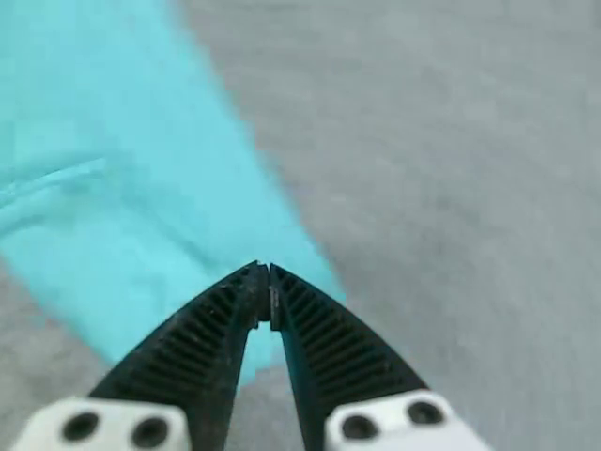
Question: Depth-wise, which is further back, the spot at (x=287, y=250) or the spot at (x=102, y=54)?
Options: the spot at (x=102, y=54) | the spot at (x=287, y=250)
Answer: the spot at (x=287, y=250)

Question: how far away is the spot at (x=528, y=140) from the spot at (x=334, y=57)
Options: 425 mm | 151 mm | 254 mm
Answer: 151 mm

Question: Which of these two is further from the camera: the spot at (x=334, y=57), the spot at (x=528, y=140)?
Options: the spot at (x=528, y=140) | the spot at (x=334, y=57)
Answer: the spot at (x=528, y=140)

Question: Does the spot at (x=362, y=49) sit beyond the 400 mm mark from the camera?
Options: Yes | No
Answer: No

Question: how far away is the spot at (x=407, y=15) from the camera in this shot
Options: 88 mm | 412 mm | 147 mm | 246 mm
Answer: 246 mm

Question: Checking: how far is the spot at (x=439, y=120) from my camera right now?
Options: 111 mm | 268 mm | 172 mm
Answer: 268 mm

Question: Checking: how far is the spot at (x=439, y=120) from the spot at (x=362, y=49)?
Options: 67 mm | 114 mm
Answer: 67 mm

